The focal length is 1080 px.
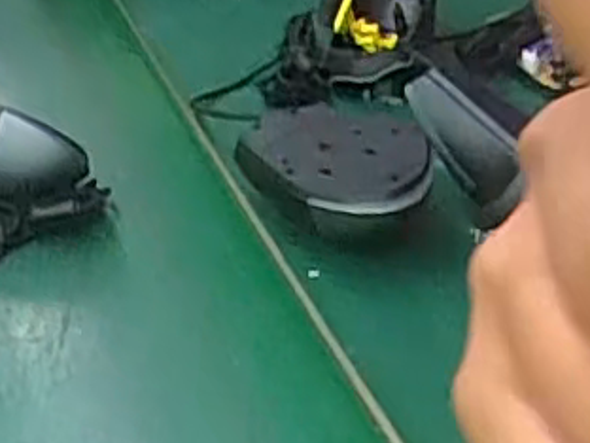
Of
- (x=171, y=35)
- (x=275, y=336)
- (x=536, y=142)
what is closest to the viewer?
(x=536, y=142)

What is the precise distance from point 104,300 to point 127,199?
92 millimetres

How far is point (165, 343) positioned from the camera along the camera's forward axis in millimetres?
521

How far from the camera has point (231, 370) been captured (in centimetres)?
49.5

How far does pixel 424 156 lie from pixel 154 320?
15.6cm

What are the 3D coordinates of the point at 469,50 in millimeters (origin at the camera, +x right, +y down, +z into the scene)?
(113, -110, 699)

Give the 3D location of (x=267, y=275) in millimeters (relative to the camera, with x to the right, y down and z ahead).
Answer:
(-14, 27, 545)

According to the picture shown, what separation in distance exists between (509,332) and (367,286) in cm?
33.5

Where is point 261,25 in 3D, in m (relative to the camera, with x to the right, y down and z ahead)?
(-0.025, -0.149, 0.835)

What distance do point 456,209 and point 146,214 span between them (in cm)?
18.7

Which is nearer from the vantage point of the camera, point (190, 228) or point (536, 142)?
point (536, 142)

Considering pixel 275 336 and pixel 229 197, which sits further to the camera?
pixel 229 197

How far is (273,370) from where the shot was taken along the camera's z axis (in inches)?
19.15

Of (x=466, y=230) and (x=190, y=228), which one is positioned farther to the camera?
(x=190, y=228)

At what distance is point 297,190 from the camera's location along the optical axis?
1.704 ft

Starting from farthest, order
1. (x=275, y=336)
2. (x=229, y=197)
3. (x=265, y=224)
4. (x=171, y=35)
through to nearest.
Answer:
(x=171, y=35) → (x=229, y=197) → (x=265, y=224) → (x=275, y=336)

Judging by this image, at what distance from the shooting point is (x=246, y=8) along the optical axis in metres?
0.870

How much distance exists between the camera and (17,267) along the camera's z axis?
1.933ft

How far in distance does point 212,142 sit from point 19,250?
140 millimetres

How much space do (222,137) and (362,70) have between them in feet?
0.353

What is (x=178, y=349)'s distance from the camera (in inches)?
20.32

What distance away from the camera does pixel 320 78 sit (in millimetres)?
707

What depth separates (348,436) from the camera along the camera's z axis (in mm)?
444
